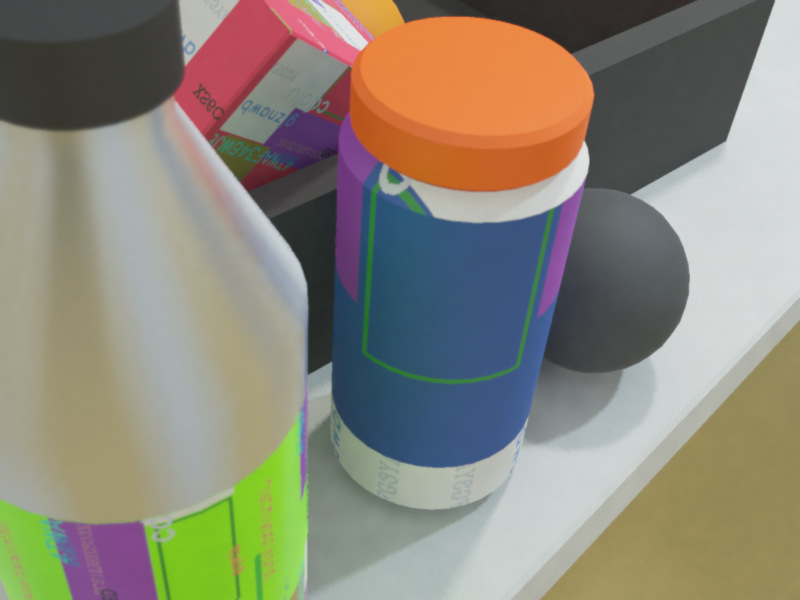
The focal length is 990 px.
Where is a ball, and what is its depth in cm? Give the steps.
Position in the image: (617, 285)
Opposite edges: (604, 372), (645, 202)
Size in pixels = √((645 − 604)² + (372 − 202)²) = 175 px
Actual size ≈ 5.7 cm
Depth = focal length × actual size ÷ size in pixels = 990 × 5.7 ÷ 175 = 32.2 cm
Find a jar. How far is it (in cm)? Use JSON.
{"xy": [450, 251], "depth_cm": 22.7}
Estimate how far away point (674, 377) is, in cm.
35.0
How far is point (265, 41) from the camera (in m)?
0.25
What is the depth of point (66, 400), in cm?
14.6
